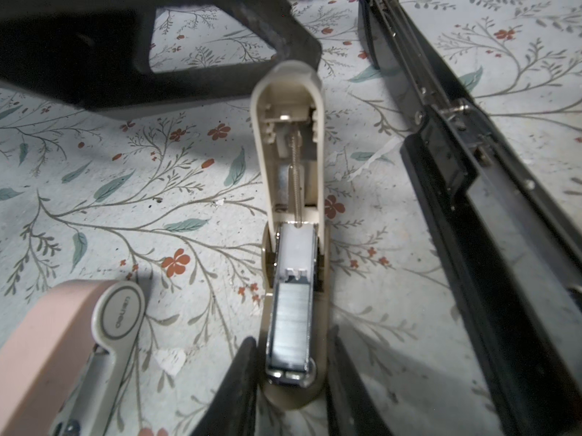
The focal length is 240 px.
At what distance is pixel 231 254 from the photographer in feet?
0.43

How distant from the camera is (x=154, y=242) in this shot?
0.14 meters

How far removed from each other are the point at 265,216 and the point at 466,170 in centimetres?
9.5

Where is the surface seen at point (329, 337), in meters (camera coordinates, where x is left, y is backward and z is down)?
(-0.014, -0.091, 0.041)

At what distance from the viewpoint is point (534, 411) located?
74 millimetres

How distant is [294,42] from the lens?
3.18 inches

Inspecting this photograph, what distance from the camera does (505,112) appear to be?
0.455 feet

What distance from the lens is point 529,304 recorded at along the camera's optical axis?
7.6 centimetres

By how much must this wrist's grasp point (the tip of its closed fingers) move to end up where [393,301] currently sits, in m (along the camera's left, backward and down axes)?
(-0.043, -0.008, -0.015)

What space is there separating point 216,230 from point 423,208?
0.358ft

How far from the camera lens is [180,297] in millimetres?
124

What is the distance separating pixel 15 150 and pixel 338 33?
0.31 metres

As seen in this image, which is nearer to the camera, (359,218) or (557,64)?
(359,218)

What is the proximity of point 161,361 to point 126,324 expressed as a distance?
0.02 meters

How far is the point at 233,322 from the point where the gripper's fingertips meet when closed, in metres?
0.03

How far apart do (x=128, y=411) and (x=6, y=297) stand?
11.3 cm

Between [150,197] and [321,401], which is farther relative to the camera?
[150,197]

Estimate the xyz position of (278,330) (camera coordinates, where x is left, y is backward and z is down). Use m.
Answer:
(0.004, -0.080, 0.034)

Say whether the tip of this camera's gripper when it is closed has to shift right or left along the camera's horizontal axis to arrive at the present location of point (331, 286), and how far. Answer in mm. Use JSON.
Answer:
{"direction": "right", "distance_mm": 18}

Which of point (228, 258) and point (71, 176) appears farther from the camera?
point (71, 176)

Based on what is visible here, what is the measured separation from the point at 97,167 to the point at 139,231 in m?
0.08

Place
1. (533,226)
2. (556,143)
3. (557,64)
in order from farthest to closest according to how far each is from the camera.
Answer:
(557,64) → (556,143) → (533,226)

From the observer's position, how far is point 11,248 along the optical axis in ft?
0.54

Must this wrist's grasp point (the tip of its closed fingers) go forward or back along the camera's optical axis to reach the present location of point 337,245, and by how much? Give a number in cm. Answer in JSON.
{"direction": "forward", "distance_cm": 2.5}

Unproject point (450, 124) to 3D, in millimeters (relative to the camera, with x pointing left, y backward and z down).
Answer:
(-70, -106, -39)

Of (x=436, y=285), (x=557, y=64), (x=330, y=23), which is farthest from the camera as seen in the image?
(x=330, y=23)

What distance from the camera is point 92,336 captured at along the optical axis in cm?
10.1
